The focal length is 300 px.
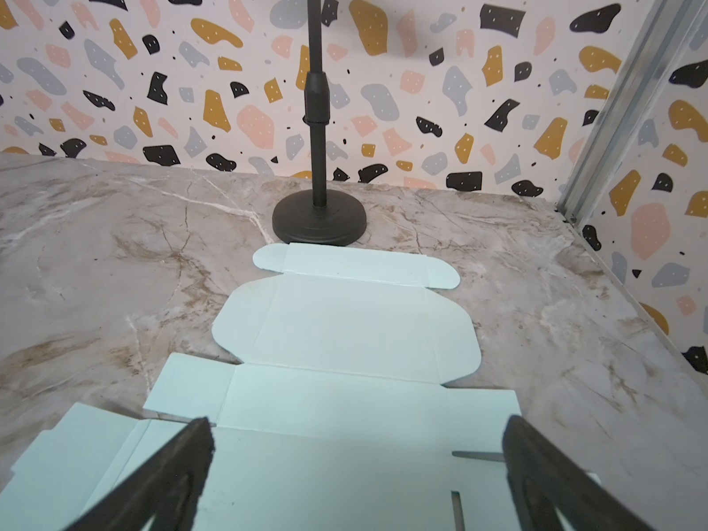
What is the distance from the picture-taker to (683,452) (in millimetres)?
189

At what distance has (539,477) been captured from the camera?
0.250 ft

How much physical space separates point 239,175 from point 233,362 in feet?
1.047

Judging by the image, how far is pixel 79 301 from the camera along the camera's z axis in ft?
0.855

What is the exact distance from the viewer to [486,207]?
417 millimetres

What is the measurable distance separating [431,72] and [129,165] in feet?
1.534

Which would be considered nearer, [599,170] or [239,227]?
[239,227]

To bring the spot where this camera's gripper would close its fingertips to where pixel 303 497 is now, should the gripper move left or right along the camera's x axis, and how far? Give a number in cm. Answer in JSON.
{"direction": "left", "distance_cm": 2.7}

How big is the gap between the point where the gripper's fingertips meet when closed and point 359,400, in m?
0.114

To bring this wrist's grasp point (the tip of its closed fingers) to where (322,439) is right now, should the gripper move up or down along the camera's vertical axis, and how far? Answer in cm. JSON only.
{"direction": "down", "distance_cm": 5.0}

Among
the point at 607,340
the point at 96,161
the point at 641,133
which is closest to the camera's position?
the point at 607,340

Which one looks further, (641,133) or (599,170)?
(599,170)

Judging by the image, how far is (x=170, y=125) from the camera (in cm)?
46.9

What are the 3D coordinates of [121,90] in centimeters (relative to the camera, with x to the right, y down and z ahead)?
(-34.6, -24.4, 44.5)

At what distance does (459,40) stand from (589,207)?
29.6 cm

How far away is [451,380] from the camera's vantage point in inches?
8.44

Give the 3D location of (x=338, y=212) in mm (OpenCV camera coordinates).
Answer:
(-18, -59, 350)

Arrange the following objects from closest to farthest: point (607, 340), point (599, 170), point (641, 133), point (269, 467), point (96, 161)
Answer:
1. point (269, 467)
2. point (607, 340)
3. point (641, 133)
4. point (599, 170)
5. point (96, 161)

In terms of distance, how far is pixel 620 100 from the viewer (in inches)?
14.93

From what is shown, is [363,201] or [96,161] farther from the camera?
[96,161]

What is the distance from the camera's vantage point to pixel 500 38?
1.214ft

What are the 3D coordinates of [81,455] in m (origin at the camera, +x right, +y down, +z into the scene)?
(-0.150, 0.098, 0.167)

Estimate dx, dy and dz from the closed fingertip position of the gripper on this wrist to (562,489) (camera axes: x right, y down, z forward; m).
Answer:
(0.047, -0.002, -0.027)

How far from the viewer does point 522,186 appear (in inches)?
18.54

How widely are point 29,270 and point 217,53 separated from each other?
32.5 cm

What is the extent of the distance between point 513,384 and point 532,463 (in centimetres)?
15.9

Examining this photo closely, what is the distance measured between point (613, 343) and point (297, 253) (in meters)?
0.294
